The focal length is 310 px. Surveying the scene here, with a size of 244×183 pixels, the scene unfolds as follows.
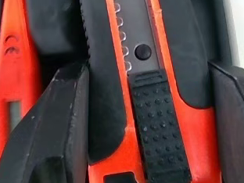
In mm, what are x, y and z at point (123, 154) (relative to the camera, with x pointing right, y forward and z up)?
(0, 92, -18)

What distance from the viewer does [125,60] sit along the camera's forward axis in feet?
0.326

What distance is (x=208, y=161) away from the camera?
9.2 cm

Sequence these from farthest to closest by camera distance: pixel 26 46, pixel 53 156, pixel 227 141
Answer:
1. pixel 26 46
2. pixel 227 141
3. pixel 53 156

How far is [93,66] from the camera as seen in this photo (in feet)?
0.324

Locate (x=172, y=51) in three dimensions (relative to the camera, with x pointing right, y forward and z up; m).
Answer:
(0.016, 0.098, 0.013)

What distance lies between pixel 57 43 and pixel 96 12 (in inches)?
0.81

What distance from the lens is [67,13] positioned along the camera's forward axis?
0.111m

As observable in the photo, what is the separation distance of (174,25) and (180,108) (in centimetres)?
2.7

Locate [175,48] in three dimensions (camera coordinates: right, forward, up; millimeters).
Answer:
(17, 98, 14)

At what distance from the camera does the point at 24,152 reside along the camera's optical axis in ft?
0.213

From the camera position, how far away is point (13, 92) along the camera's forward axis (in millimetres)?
110

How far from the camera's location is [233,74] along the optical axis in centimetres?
8.7

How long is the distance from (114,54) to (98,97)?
14 millimetres

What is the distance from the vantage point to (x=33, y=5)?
0.113 m

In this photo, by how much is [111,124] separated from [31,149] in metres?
0.032

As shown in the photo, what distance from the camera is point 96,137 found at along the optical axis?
9.3cm

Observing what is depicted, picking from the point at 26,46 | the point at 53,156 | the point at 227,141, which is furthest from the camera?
the point at 26,46

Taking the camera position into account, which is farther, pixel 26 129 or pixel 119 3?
pixel 119 3

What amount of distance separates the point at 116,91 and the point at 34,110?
1.07 inches

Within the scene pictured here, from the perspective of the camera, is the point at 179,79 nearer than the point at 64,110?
No

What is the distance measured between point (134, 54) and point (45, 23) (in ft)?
0.120
